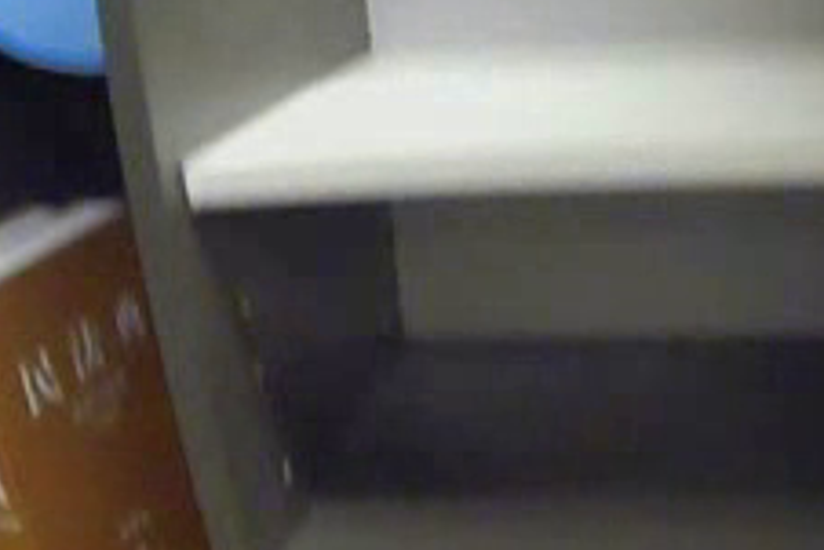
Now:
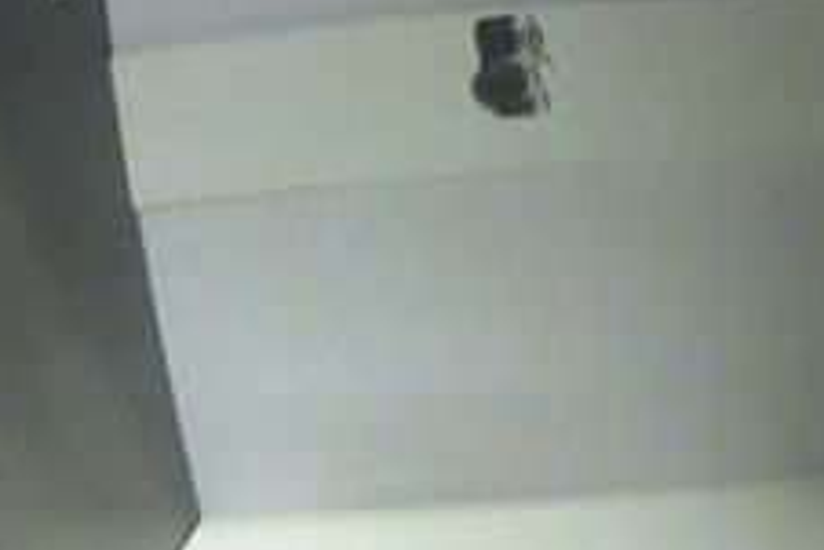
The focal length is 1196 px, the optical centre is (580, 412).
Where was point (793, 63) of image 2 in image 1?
out of view
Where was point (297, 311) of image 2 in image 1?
out of view
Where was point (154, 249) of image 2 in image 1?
out of view
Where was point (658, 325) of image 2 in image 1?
out of view
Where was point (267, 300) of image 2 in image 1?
out of view
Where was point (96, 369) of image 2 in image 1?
out of view
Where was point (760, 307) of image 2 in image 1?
out of view
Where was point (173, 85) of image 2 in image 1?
out of view
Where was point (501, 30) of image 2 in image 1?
out of view
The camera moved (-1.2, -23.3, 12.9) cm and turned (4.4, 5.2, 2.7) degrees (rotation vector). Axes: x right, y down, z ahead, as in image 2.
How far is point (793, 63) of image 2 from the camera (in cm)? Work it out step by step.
Match in image 1: out of view, so can't triangulate
Depth by eye: about 48.3 cm
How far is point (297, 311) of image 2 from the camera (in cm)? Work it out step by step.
Match in image 1: out of view, so can't triangulate
Depth by eye: about 53.2 cm
